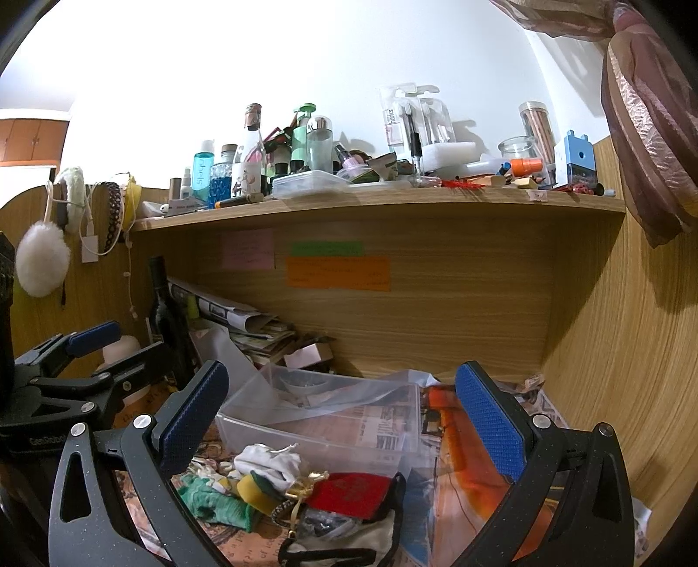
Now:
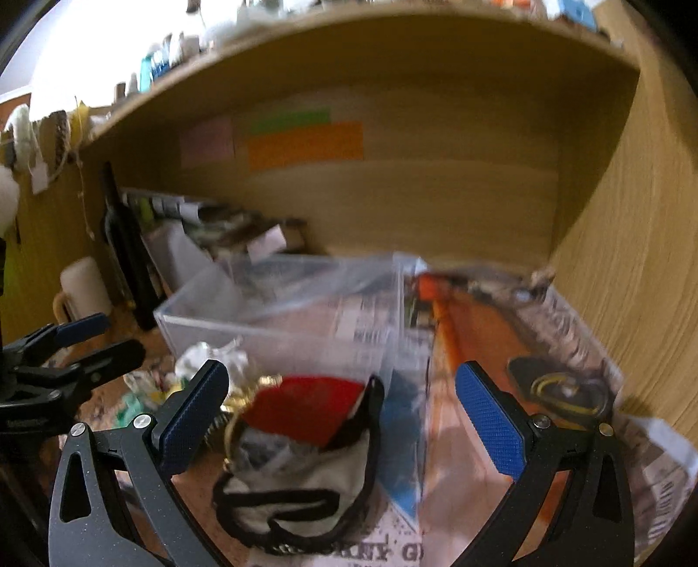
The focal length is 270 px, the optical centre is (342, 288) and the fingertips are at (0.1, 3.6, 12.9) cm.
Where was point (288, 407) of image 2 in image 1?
[339, 495]
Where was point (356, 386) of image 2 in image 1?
[386, 480]
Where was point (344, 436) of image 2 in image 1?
[379, 513]
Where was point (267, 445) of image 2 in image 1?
[327, 521]
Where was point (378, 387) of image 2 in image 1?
[401, 480]
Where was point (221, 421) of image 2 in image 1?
[288, 505]
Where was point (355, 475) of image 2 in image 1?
[385, 539]
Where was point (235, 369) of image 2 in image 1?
[293, 466]
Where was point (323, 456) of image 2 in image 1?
[362, 527]
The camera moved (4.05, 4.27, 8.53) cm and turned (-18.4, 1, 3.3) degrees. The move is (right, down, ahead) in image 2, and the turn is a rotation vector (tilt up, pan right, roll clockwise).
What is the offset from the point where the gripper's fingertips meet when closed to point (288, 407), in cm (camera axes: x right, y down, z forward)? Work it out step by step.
Same point in image 1: (339, 495)
Lens distortion: too large to triangulate
Depth ≈ 17.2 cm
Right of the camera ≈ -3.8 cm
Down from the camera ≈ 8.3 cm
Offset = (right, down, depth) - fingertips = (-3.8, 8.3, 17.2) - (0.1, 3.6, 12.9) = (-3.9, 4.7, 4.3) cm
Between the fingers? no
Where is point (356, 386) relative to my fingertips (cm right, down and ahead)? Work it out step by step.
Same point in image 1: (386, 480)
Lens distortion: too large to triangulate
Depth ≈ 19.9 cm
Right of the camera ≈ 1.0 cm
Down from the camera ≈ 7.6 cm
Offset = (right, down, depth) - fingertips = (1.0, 7.6, 19.9) - (0.1, 3.6, 12.9) = (0.9, 4.0, 7.0) cm
Between the fingers? no
